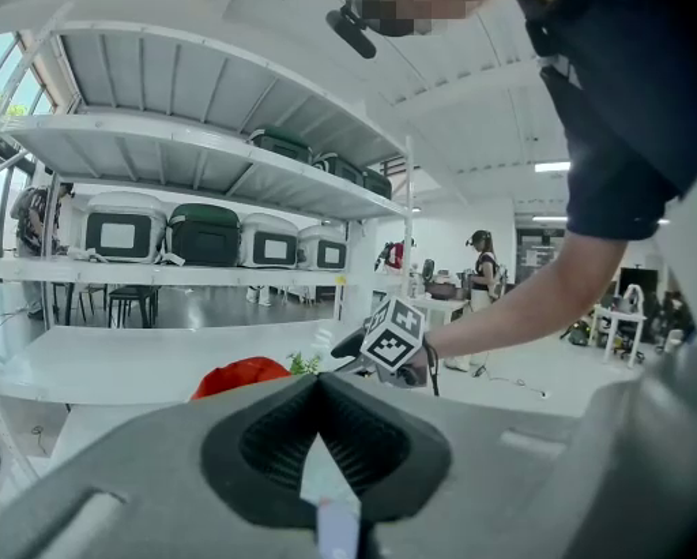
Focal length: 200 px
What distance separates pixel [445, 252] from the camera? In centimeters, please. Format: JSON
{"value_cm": 469.7}

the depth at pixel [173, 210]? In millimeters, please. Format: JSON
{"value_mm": 574}

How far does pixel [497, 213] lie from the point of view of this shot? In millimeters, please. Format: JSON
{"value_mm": 4040}

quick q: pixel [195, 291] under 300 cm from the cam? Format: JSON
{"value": false}

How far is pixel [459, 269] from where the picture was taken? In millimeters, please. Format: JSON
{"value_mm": 4542}

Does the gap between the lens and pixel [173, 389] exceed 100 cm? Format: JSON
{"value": false}

